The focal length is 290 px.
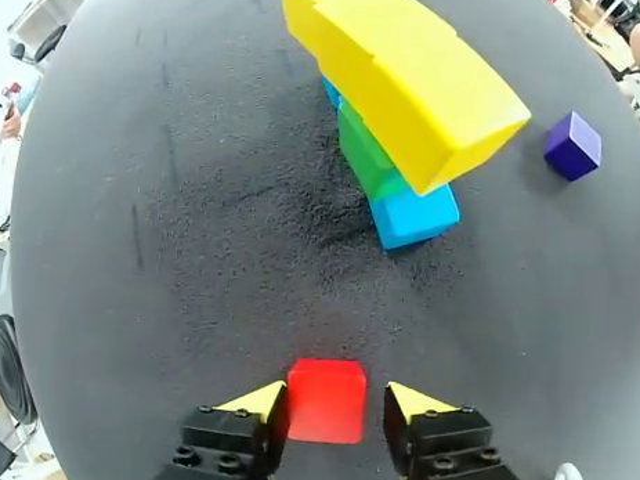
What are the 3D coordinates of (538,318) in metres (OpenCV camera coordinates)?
(0.126, 0.041, 0.129)

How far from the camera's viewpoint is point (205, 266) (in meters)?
0.145

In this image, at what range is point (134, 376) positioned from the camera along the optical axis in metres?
0.134

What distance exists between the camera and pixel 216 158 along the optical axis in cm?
15.7

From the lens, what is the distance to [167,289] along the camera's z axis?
0.143 meters

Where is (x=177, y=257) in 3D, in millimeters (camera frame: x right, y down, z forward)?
(-78, 8, 146)

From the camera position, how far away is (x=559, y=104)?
0.158 metres

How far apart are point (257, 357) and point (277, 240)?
6.0 cm

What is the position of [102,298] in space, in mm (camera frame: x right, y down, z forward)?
(-139, 31, 145)

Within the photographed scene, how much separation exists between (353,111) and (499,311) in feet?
0.407

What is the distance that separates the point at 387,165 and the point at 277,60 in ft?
0.461

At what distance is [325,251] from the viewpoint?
143 millimetres

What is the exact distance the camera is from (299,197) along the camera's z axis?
0.489 feet

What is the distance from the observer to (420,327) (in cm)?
13.3

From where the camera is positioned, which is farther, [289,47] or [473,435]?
[289,47]

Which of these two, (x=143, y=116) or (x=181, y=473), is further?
(x=143, y=116)

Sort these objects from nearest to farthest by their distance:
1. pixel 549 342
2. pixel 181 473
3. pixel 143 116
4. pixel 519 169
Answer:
pixel 181 473
pixel 549 342
pixel 519 169
pixel 143 116

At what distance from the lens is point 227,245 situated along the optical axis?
146 millimetres

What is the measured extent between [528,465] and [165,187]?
0.954 feet

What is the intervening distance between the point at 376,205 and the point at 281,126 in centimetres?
7.5

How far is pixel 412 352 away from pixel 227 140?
0.154 meters

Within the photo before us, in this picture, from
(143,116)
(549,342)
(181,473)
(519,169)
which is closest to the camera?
(181,473)

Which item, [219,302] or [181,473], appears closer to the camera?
[181,473]
